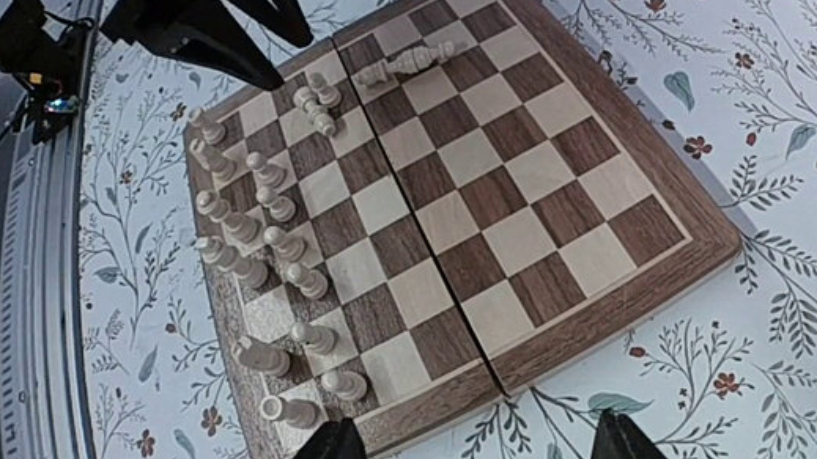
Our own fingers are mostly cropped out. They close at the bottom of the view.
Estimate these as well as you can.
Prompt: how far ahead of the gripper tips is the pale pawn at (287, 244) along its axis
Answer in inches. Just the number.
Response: 7.6

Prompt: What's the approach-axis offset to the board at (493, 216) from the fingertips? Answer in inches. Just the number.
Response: 7.4

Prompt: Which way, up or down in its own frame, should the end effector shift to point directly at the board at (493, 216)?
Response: down

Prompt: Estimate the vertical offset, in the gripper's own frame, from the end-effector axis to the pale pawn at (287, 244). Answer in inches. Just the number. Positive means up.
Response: -3.2

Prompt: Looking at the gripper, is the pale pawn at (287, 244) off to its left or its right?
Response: left

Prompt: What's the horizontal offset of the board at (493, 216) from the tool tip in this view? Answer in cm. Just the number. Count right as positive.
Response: +1.5

